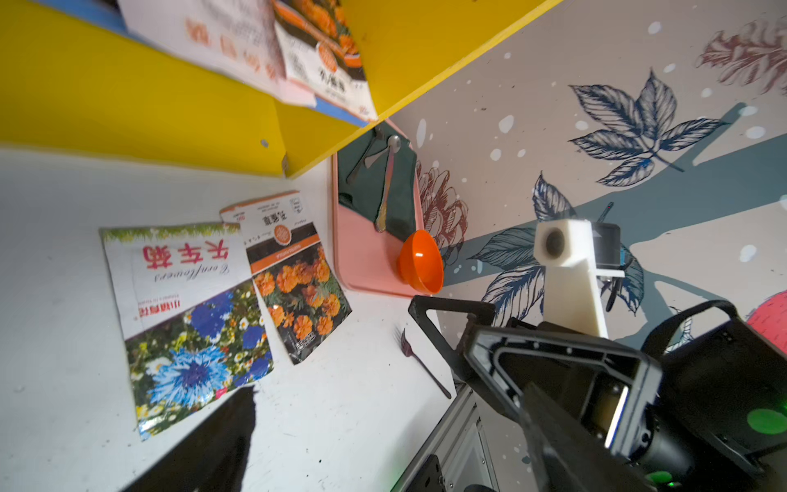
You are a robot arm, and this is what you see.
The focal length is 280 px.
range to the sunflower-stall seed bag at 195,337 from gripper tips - 0.219 metres
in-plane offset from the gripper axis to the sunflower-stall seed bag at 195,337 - Left: 0.165 metres / down: 0.088 metres
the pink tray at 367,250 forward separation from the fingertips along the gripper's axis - 0.340 metres
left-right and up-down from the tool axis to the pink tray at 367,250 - Left: 0.035 metres / down: 0.133 metres
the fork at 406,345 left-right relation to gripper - Right
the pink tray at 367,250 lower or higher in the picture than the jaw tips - Higher
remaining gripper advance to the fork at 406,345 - 0.288 metres
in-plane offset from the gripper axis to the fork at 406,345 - Right: 0.030 metres / down: 0.280 metres
